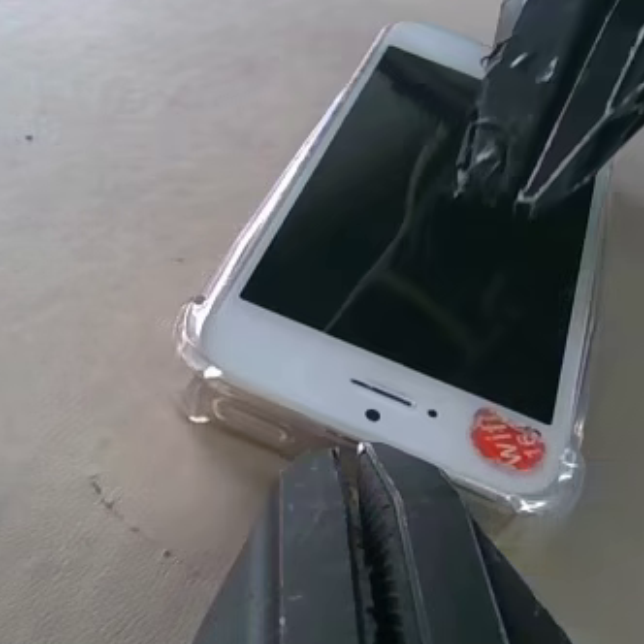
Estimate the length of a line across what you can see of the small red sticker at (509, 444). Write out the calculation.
Actual span ≈ 1.1 cm
Edges: (471, 427), (541, 459)
Span in pixels = √((541 − 471)² + (459 − 427)²) = 77 px
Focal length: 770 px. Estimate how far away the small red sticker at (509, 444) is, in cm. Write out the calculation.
Distance = focal length × actual span / span in pixels = 770 × 1.1 / 77 = 11.0 cm
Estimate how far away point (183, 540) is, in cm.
9.9
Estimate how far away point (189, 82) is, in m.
0.168
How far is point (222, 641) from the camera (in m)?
0.065
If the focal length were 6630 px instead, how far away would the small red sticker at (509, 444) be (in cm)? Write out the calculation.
Distance = focal length × actual span / span in pixels = 6630 × 1.1 / 77 = 94.7 cm
